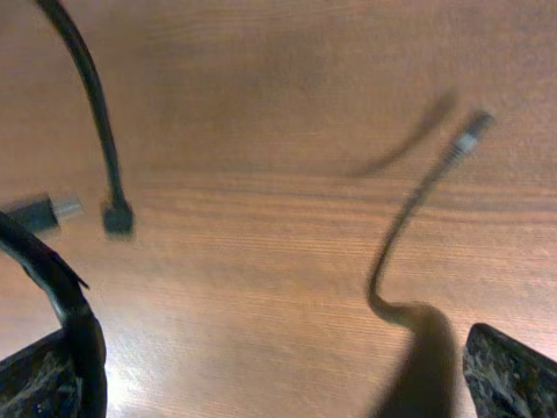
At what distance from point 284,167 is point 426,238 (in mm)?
126

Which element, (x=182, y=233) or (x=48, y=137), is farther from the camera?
(x=48, y=137)

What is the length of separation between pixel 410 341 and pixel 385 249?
7.0 centimetres

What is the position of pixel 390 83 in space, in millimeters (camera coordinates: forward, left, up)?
(300, -90, 101)

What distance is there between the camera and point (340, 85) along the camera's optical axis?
312 millimetres

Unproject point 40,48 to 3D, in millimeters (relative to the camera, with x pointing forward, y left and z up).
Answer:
(425, 268, 181)

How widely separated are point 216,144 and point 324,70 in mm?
115

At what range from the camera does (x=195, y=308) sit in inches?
13.04

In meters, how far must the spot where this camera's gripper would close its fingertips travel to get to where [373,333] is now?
0.210

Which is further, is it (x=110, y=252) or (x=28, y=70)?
(x=28, y=70)

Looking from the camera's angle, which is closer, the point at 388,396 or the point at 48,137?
the point at 388,396

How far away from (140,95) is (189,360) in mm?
254

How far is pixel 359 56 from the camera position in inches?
12.20

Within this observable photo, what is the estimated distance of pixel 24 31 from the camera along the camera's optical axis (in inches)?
17.14

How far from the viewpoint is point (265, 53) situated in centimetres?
33.7

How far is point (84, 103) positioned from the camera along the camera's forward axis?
0.396 meters

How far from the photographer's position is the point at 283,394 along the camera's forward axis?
0.984 ft

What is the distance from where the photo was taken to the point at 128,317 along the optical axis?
1.153ft

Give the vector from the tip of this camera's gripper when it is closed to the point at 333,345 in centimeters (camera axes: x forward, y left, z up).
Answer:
(19.7, -4.1, -7.2)

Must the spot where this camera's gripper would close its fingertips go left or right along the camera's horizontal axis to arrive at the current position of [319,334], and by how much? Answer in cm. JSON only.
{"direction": "right", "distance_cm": 3.0}

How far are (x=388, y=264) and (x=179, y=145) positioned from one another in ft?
0.704

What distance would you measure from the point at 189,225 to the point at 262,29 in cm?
18.9

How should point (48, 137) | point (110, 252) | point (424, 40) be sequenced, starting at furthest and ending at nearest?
1. point (48, 137)
2. point (110, 252)
3. point (424, 40)

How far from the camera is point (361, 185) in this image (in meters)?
0.298

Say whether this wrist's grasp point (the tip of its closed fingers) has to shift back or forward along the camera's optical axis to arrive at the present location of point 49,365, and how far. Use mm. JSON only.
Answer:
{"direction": "back", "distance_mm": 21}

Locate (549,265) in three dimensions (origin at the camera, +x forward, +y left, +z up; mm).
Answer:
(253, -187, -39)

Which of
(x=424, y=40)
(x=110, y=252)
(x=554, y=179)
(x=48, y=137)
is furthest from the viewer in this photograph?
(x=48, y=137)
